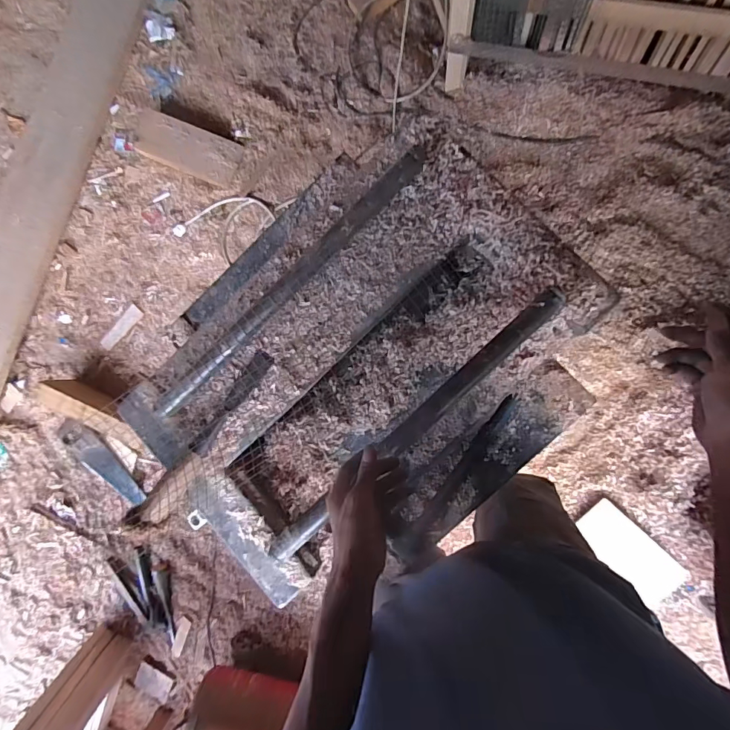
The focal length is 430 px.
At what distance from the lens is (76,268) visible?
1.611m

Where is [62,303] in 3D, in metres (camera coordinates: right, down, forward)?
(-1.131, -0.230, 1.622)

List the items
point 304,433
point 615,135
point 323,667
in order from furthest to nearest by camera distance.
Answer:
1. point 615,135
2. point 304,433
3. point 323,667

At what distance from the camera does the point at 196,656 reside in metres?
1.526

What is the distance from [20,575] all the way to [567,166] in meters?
2.411

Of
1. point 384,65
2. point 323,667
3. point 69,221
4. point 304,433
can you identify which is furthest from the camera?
point 69,221

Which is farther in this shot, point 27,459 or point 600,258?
point 27,459

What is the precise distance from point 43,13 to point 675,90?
2232 millimetres

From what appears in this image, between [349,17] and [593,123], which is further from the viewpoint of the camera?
[349,17]

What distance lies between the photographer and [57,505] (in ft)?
5.347

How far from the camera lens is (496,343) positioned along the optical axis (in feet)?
1.838

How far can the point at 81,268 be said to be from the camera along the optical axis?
63.43 inches

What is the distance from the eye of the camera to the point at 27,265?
1612mm

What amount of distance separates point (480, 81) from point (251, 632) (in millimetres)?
1836

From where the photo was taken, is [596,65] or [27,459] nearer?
[596,65]

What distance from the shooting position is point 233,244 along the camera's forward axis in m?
1.501

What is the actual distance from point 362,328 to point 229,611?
132.5cm

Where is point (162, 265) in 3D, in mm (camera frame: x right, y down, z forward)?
(-734, -361, 1568)

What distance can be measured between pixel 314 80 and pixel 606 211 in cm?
102.7

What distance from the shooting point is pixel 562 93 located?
117.6 centimetres

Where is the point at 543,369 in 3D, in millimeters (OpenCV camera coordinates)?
(309, 8, 743)

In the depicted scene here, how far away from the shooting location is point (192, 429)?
674 mm

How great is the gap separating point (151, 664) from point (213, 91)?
2.073 meters
